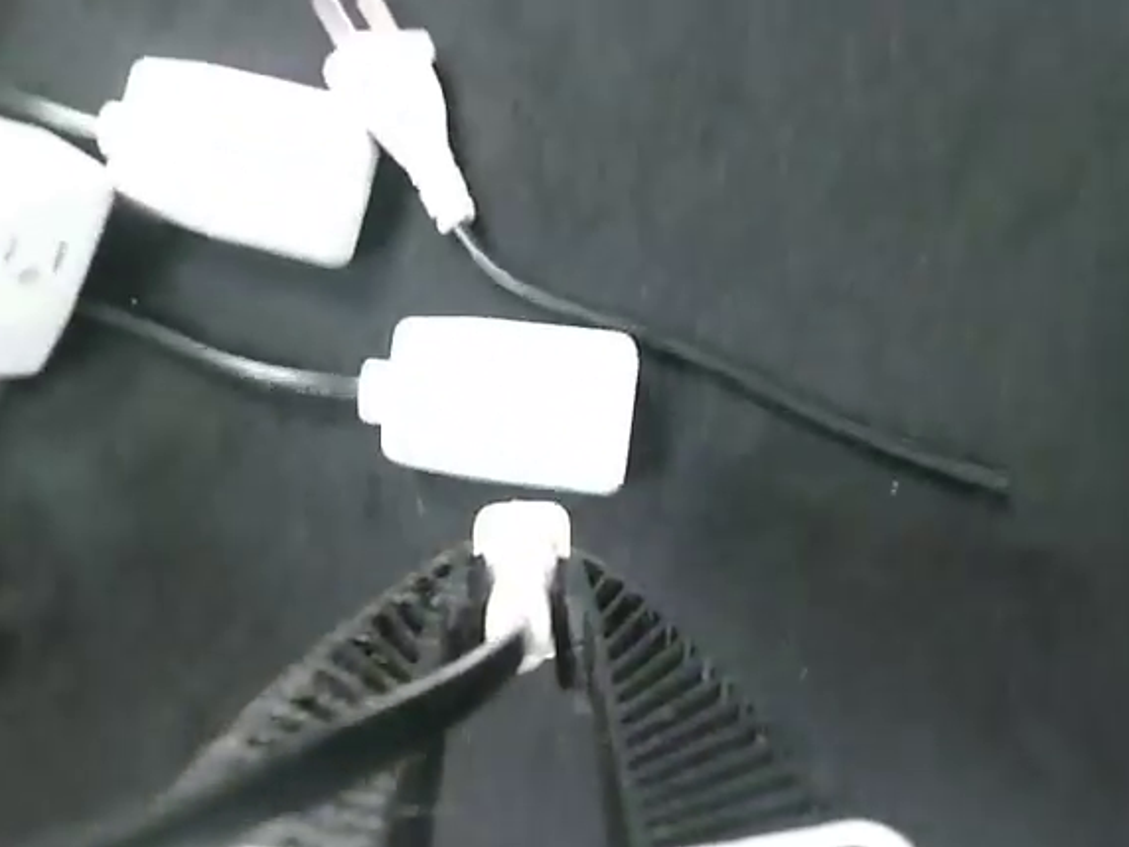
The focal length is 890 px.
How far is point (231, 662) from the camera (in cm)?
20.0
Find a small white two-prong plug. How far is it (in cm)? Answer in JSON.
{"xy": [522, 565], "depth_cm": 13.1}
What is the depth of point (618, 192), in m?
0.201
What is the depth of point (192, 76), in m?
0.188
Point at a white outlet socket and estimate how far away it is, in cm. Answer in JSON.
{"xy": [24, 247], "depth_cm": 17.8}
